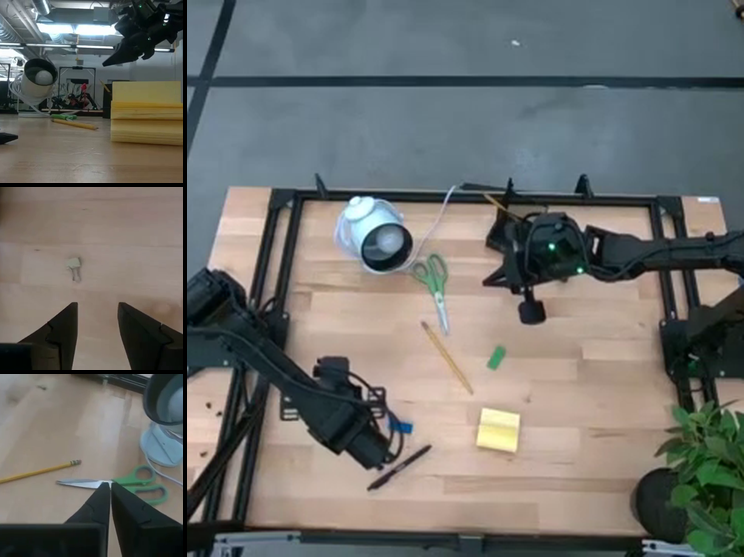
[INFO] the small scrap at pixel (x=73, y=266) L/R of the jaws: left
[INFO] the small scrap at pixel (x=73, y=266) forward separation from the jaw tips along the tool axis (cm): 7.4
